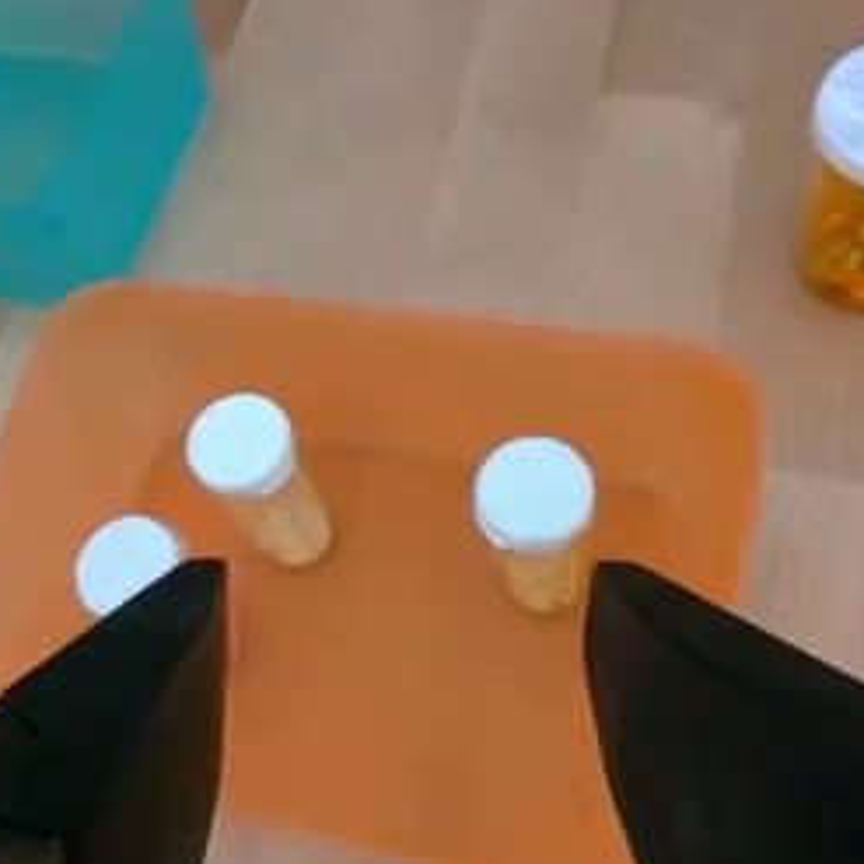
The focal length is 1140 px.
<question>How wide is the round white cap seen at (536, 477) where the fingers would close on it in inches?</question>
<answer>1.0 inches</answer>
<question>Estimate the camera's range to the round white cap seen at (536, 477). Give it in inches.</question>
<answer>10.2 inches</answer>
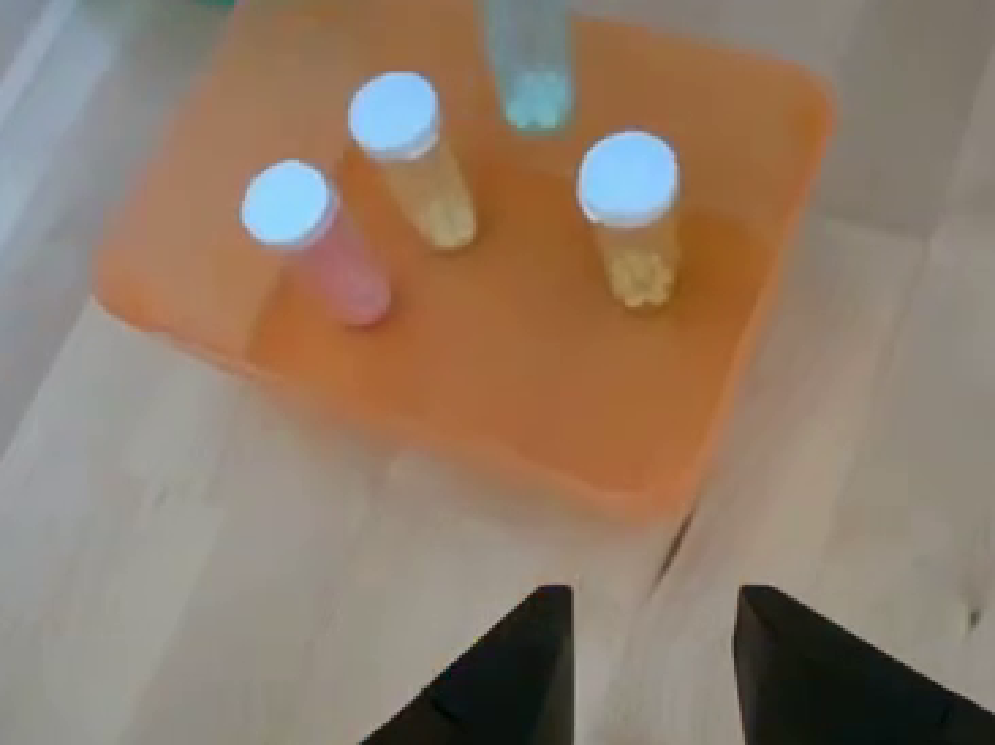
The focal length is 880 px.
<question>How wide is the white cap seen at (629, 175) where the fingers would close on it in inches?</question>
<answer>1.1 inches</answer>
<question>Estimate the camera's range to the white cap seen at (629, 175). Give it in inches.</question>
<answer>9.4 inches</answer>
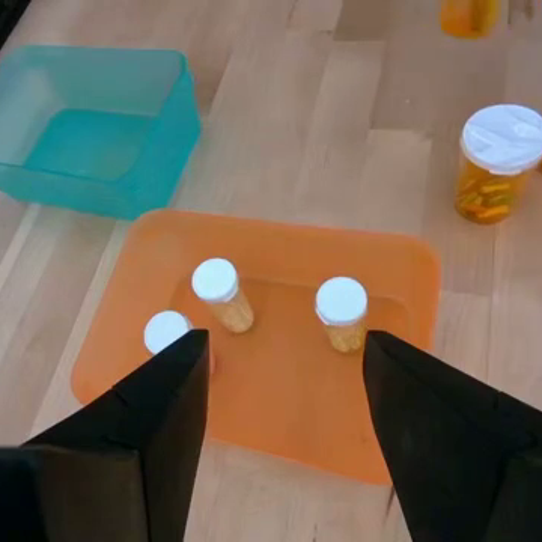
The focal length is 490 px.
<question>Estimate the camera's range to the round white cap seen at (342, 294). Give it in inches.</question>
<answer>10.2 inches</answer>
